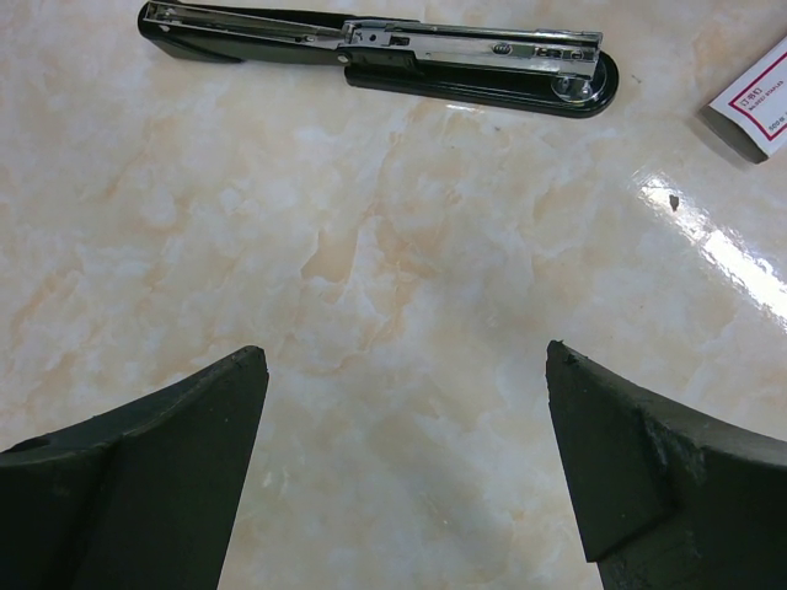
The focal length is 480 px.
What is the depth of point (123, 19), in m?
0.335
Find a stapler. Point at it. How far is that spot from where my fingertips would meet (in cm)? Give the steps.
Where the fingertips would meet: at (402, 357), depth ~ 14.9 cm
Stapler: at (553, 73), depth ~ 24.1 cm
Forward = object depth - fingertip depth = 24.1 - 14.9 = 9.2 cm
Right of the fingertips ~ 7.7 cm
Down from the fingertips ~ -13.1 cm
Distance = sqrt(forward**2 + right**2 + down**2) = sqrt(9.2**2 + 7.7**2 + (-13.1)**2) = 17.8 cm
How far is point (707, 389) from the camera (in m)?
0.234
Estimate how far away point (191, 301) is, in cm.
30.3
